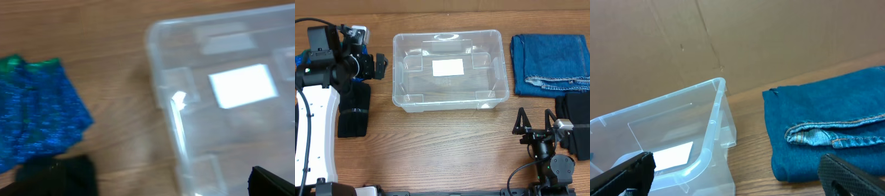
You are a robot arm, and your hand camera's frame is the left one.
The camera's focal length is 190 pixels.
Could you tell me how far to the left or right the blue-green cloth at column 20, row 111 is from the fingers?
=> Left by 22.8 cm
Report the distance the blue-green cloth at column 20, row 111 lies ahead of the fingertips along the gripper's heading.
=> 20.8 cm
